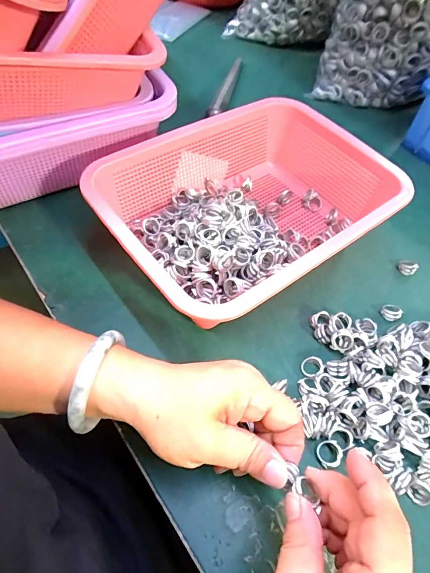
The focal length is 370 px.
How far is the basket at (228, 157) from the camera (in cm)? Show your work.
Endpoints: (134, 262), (338, 125)
True span ≈ 23.9 cm
Span in the image = √((338 − 134)² + (262 − 125)²) = 246 px
Depth = focal length × true span / span in the image = 370 × 23.9 / 246 = 35.9 cm
